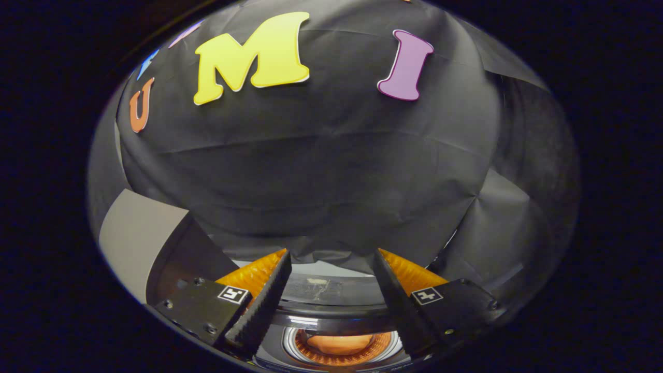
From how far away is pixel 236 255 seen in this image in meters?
0.912

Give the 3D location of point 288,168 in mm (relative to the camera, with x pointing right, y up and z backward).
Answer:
(-151, 72, -509)

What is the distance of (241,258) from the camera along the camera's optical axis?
0.915 metres

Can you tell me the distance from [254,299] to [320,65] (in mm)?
467

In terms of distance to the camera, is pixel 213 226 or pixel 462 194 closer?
pixel 462 194

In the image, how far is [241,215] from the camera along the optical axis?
685mm

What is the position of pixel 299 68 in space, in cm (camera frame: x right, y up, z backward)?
(-8.9, 32.9, -28.7)

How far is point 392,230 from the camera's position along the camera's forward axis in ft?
2.318

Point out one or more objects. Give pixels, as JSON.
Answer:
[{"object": "washing machine", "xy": [331, 316]}]

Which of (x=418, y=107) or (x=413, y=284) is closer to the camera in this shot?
(x=413, y=284)

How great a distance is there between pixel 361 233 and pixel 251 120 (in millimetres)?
707

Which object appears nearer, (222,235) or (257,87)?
(257,87)

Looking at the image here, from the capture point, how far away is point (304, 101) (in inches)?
14.19

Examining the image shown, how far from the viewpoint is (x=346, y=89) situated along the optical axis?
342mm

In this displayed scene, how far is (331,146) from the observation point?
18.32 inches

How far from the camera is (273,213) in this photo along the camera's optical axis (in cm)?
68.6

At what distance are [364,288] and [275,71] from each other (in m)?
0.585

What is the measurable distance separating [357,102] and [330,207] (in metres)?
0.461
